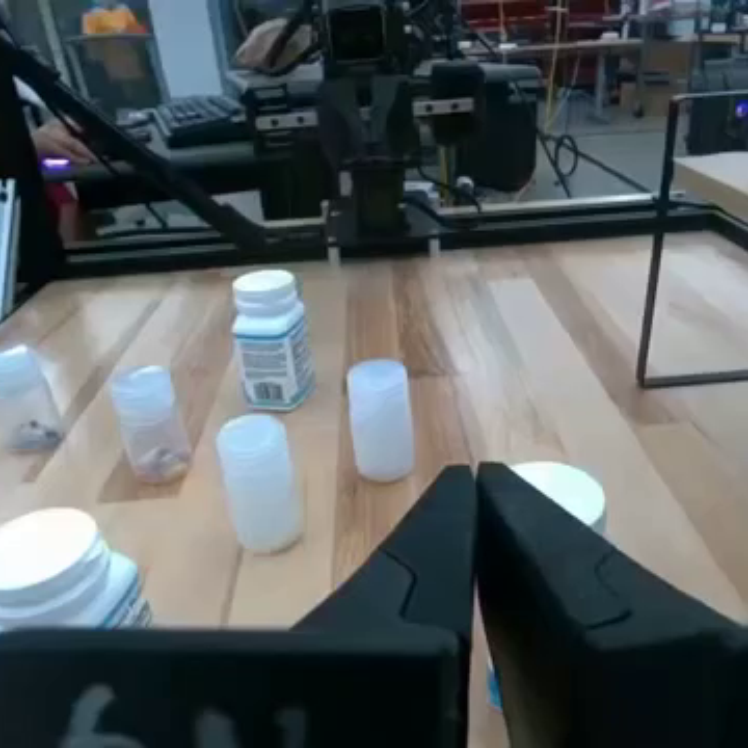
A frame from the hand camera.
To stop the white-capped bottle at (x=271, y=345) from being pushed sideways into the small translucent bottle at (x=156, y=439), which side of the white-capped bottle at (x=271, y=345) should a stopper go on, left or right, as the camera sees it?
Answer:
Left
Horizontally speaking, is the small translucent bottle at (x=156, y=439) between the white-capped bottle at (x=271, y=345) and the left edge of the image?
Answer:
Yes
